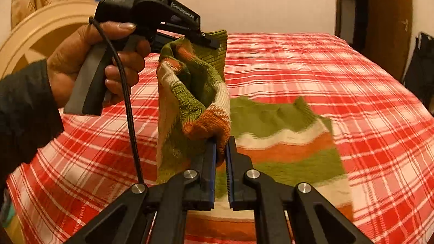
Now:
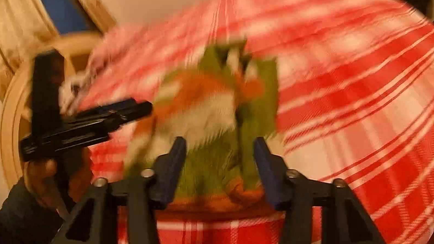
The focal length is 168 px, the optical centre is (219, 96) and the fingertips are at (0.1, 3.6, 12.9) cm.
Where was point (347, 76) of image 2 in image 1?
[376, 146]
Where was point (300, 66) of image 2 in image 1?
[346, 130]
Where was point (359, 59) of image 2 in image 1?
[383, 136]
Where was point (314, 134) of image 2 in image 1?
[357, 180]
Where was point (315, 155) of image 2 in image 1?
[359, 193]
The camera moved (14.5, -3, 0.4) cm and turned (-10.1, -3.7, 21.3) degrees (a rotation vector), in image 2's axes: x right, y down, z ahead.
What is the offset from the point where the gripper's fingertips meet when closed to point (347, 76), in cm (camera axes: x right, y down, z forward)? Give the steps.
Match in image 1: (376, 146)
Lens distortion: too large to triangulate
Estimated depth ≈ 18.5 cm
Right of the camera ≈ 18.1 cm
Down from the camera ≈ -2.9 cm
From the fingertips = (right, down, depth) − fingertips = (18.1, -2.9, 18.5) − (0.1, 3.6, 12.9) = (18.0, -6.5, 5.6) cm
Would closing now pinch that exact spot? no
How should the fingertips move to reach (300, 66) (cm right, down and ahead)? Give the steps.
Match in image 1: (346, 130)
Lens distortion: too large to triangulate
Estimated depth ≈ 23.9 cm
Right of the camera ≈ 12.8 cm
Down from the camera ≈ -4.8 cm
From the fingertips = (right, down, depth) − fingertips = (12.8, -4.8, 23.9) − (0.1, 3.6, 12.9) = (12.7, -8.4, 11.0) cm
Would closing now pinch that exact spot? no
